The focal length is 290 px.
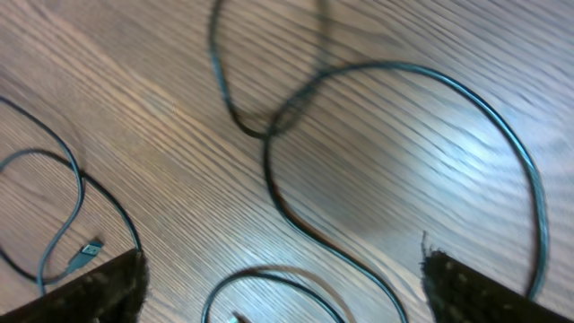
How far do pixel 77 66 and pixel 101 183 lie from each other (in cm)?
10.7

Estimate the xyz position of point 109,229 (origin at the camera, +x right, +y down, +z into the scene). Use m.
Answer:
(-0.170, 0.064, 0.276)

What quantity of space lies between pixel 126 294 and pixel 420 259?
184 millimetres

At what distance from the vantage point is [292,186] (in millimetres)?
219

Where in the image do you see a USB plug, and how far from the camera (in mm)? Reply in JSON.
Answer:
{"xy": [85, 256], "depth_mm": 283}

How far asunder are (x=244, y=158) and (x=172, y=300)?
0.509ft

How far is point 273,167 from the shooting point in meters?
0.22

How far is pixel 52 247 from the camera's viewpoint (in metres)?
0.30

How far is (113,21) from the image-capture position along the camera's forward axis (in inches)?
9.48

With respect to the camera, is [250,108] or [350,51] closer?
[350,51]

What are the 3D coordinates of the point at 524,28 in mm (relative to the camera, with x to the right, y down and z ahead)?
(136, -77, 166)

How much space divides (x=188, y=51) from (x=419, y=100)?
0.17 metres

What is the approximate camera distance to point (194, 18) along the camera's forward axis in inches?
8.68

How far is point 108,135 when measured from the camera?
259 mm

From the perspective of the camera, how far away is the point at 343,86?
0.20 metres

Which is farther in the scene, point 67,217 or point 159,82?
point 67,217

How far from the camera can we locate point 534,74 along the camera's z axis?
0.552 ft

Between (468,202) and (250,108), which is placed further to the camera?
(250,108)
